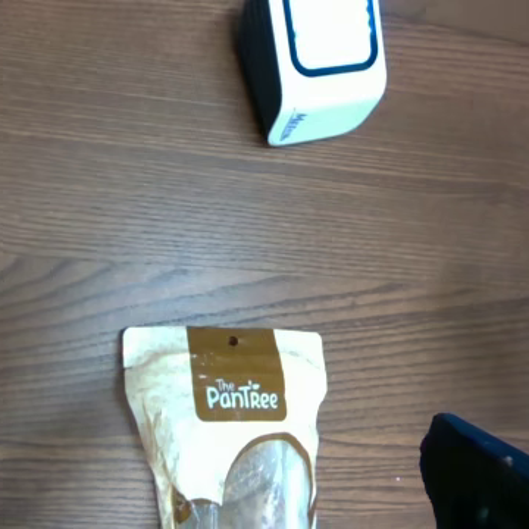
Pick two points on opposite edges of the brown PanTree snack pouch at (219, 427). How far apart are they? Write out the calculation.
Actual size ≈ 12.7 cm
Edge pixels: (138, 427), (315, 427)
Size in the image = 315 − 138 = 177 px
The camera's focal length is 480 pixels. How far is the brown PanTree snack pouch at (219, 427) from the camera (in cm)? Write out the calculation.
Distance = focal length × actual size / size in the image = 480 × 12.7 / 177 = 34.4 cm
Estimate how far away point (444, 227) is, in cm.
42.0
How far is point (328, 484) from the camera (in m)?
0.35
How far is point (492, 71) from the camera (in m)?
0.47
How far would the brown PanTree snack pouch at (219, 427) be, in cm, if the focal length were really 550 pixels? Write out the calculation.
Distance = focal length × actual size / size in the image = 550 × 12.7 / 177 = 39.5 cm
